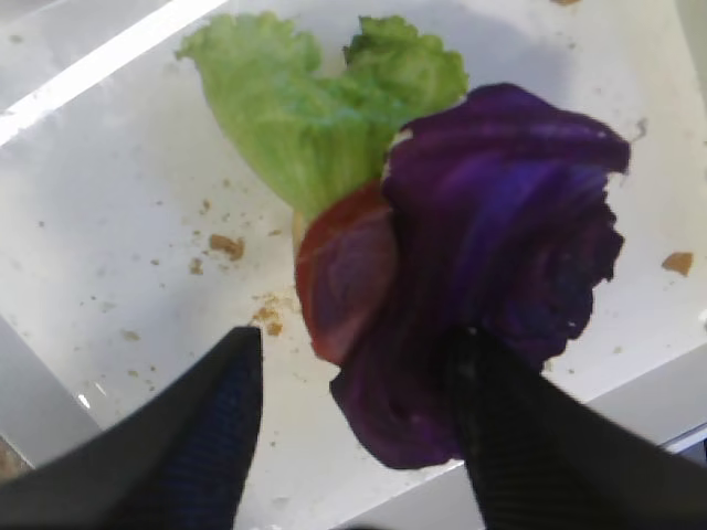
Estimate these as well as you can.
In the end effector's frame, where vertically is the purple cabbage near (x=504, y=220) compared with the gripper's line of pointing in inches? up by 1.3in
What's the depth to the purple cabbage near (x=504, y=220) in inches? 4.4in
left or right to line up w/ the purple cabbage near (x=504, y=220)? right
